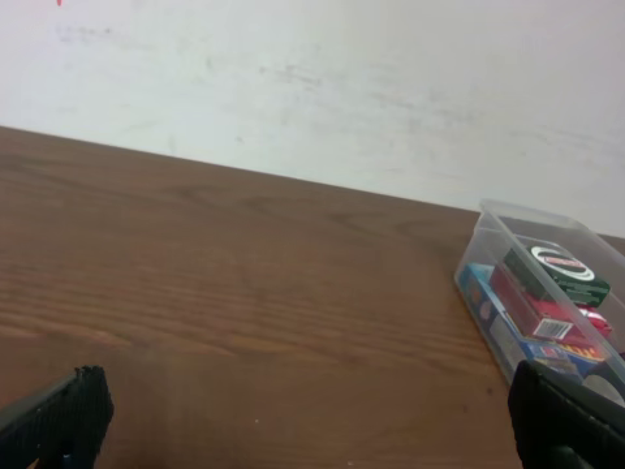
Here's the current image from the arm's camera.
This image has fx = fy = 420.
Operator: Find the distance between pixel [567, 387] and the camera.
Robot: 3.1in
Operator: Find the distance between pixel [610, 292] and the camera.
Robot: 16.5in
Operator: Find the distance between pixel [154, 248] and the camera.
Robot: 15.8in
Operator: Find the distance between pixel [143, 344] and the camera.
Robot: 11.9in
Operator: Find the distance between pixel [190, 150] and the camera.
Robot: 22.8in
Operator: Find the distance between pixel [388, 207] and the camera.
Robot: 24.7in
